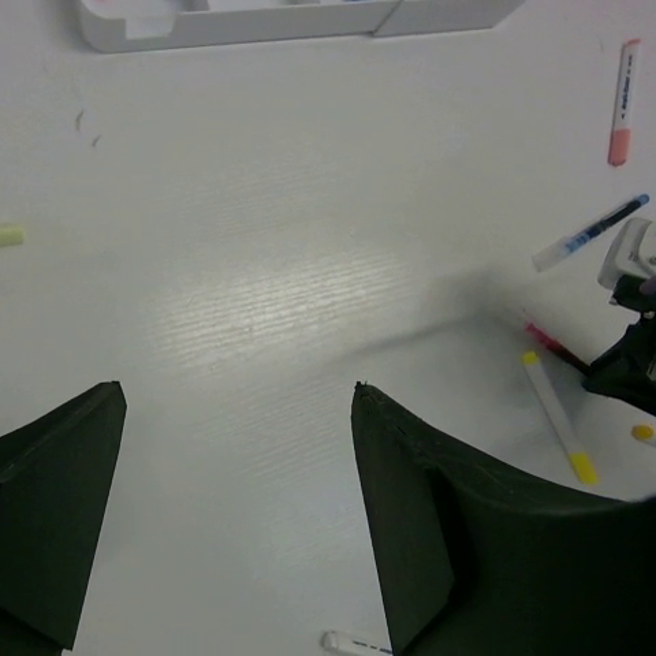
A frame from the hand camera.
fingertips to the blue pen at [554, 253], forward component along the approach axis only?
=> 25.7 cm.
